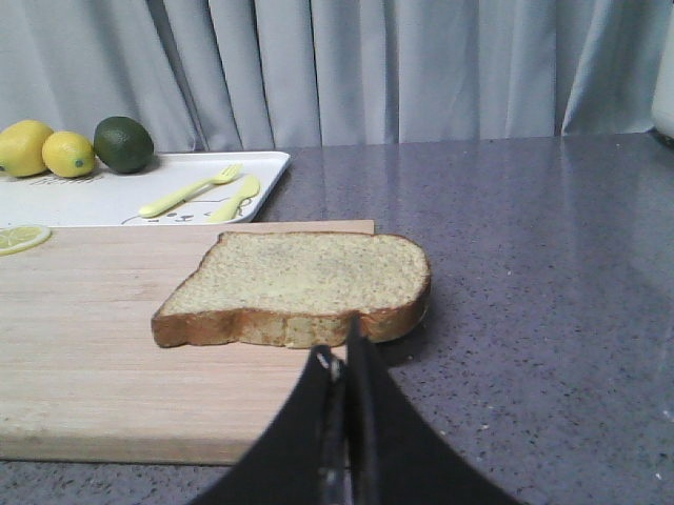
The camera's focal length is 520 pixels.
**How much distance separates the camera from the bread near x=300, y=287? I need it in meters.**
0.285 m

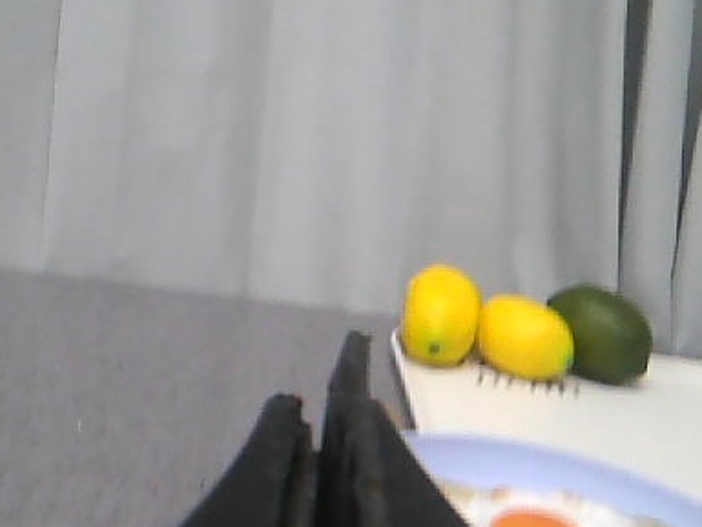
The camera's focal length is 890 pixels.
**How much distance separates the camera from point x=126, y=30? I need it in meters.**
0.752 m

